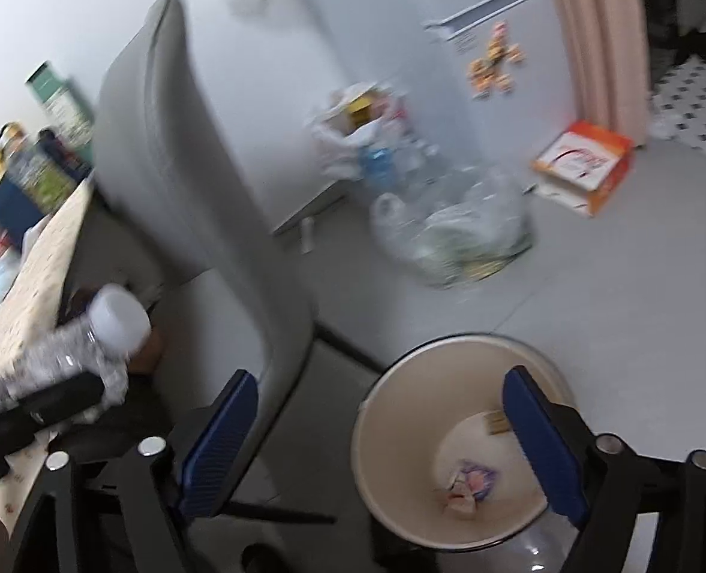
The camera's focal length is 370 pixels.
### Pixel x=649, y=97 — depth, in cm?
89.2 cm

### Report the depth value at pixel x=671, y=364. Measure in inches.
21.3 in

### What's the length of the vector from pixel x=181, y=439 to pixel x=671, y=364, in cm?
85.1 cm

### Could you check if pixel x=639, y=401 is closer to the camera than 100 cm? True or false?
True

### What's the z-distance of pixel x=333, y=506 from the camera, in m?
0.761 m

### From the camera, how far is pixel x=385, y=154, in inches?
34.2 in

